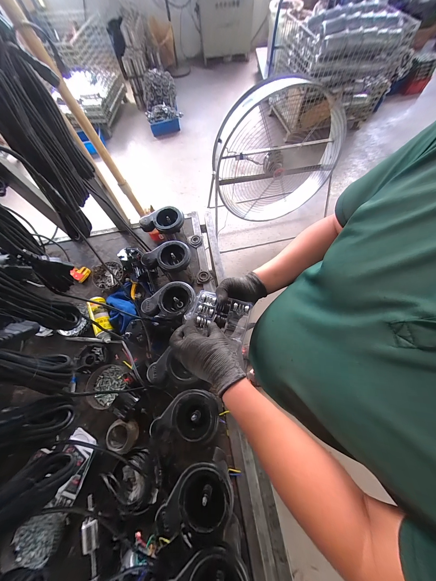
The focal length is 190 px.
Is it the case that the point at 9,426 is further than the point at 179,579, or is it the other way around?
the point at 179,579

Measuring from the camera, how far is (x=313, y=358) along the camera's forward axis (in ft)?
0.969

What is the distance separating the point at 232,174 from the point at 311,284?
1.302 metres

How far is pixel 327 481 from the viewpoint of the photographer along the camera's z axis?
9.84 inches

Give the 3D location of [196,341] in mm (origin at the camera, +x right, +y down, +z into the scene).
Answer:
(-40, 97, 361)

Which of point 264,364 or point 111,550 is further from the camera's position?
point 111,550

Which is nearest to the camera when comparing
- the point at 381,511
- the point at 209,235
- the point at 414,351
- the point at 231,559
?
the point at 414,351

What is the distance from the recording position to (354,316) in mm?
240

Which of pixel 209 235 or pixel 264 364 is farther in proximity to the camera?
pixel 209 235

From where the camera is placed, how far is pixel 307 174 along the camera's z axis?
1.393m

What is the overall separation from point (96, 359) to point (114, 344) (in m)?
0.078

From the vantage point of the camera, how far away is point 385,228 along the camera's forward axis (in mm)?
222

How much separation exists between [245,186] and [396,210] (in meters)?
1.421

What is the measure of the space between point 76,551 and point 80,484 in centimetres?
15.3

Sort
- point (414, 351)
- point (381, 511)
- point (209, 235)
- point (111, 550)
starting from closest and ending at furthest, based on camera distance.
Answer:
1. point (414, 351)
2. point (381, 511)
3. point (111, 550)
4. point (209, 235)

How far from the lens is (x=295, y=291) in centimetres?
39.8

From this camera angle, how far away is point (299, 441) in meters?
0.286

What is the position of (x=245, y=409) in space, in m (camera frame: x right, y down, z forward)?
(0.044, 0.193, 0.308)

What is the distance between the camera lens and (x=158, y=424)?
1.546 feet

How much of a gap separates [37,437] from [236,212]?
5.119ft

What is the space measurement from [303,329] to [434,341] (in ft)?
0.537

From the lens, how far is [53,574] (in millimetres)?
487

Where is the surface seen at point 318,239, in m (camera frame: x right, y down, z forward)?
(0.228, -0.116, 0.436)
